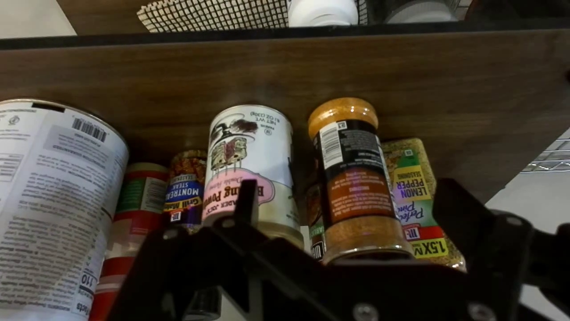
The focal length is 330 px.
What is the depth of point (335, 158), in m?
0.215
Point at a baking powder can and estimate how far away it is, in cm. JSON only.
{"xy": [251, 161], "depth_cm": 21.4}
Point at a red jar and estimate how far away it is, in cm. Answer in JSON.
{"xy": [142, 201], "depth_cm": 27.0}
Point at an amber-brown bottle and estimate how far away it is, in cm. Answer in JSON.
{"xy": [356, 178], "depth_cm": 20.4}
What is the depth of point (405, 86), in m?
0.235
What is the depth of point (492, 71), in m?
0.226
